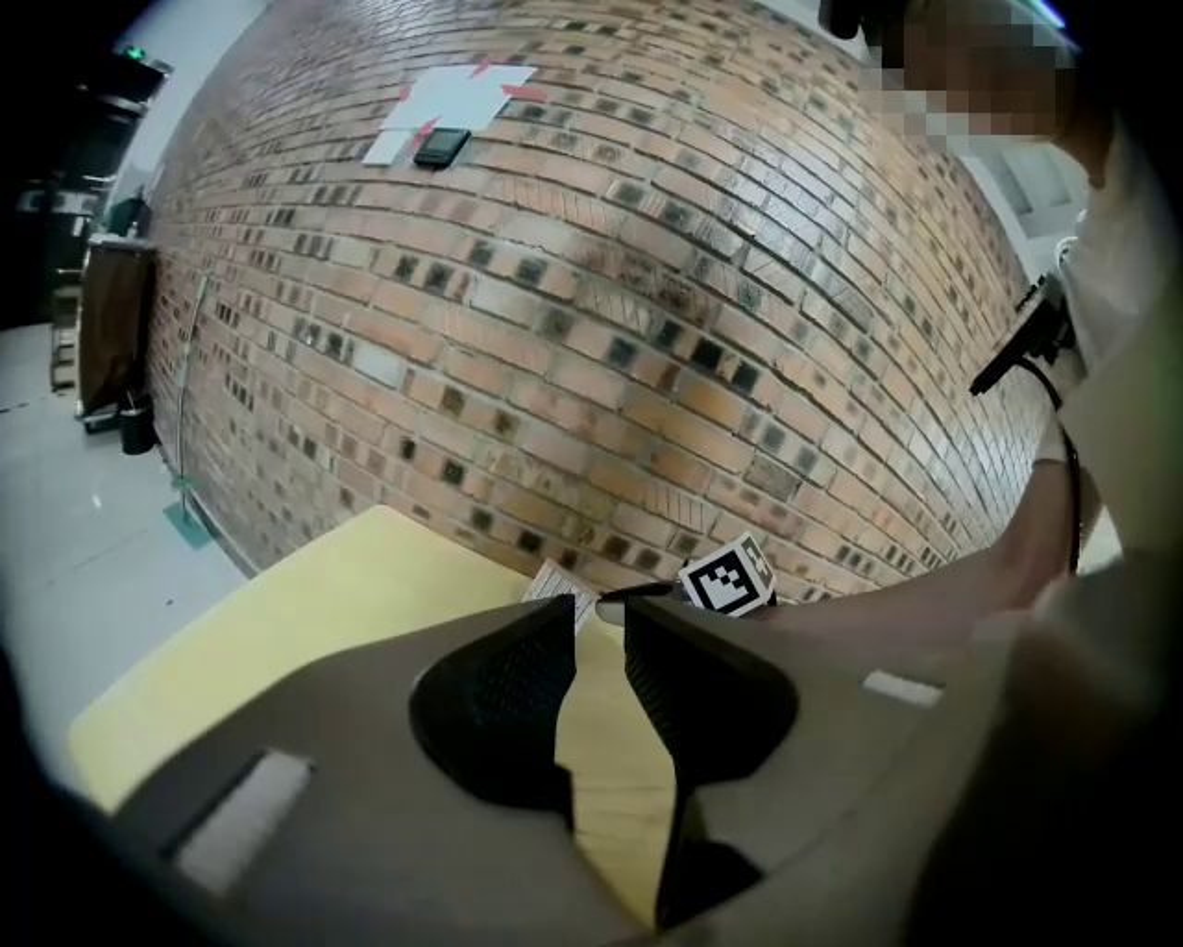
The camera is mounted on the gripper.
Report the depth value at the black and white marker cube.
0.232m

